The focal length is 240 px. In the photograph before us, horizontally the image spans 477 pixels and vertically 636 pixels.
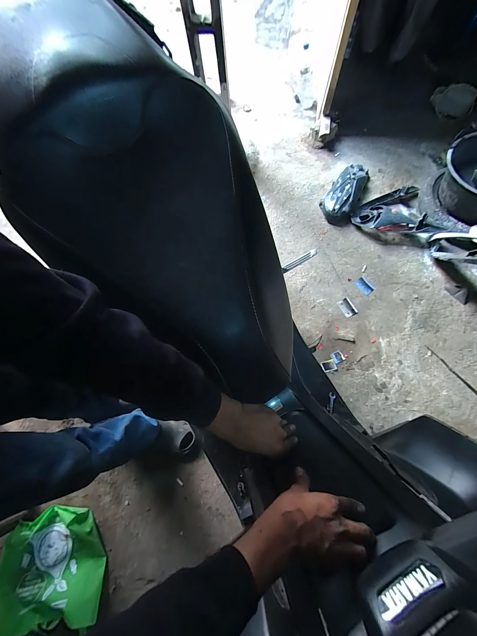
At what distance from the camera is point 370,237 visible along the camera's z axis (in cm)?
129.3

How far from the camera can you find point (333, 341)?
3.650ft

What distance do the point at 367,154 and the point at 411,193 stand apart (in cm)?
36.2

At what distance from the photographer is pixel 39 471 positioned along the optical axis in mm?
517

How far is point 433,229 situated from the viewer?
3.864 ft

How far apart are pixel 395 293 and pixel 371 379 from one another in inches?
17.12

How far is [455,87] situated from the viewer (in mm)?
1424

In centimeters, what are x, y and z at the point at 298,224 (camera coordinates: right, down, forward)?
(32.2, -50.4, 131.2)

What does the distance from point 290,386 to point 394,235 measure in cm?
116.7

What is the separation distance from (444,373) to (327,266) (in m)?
0.676

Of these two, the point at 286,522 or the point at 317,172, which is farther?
the point at 317,172

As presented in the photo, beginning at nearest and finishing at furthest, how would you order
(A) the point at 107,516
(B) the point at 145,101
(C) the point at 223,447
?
(B) the point at 145,101, (C) the point at 223,447, (A) the point at 107,516

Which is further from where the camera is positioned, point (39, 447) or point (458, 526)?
point (39, 447)

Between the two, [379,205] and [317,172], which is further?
[317,172]

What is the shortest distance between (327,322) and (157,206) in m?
0.918

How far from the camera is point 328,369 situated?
3.514 feet

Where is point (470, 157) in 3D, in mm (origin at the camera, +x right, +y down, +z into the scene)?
(1112, -770, 1166)

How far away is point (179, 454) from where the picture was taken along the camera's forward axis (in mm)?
974

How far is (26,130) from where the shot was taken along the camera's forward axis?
1.205ft

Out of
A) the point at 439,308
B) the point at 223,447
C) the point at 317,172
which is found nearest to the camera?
the point at 223,447

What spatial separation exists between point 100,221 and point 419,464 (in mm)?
780

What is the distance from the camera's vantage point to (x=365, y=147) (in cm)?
143.9

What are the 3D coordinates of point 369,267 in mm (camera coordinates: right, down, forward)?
(657, -254, 1222)
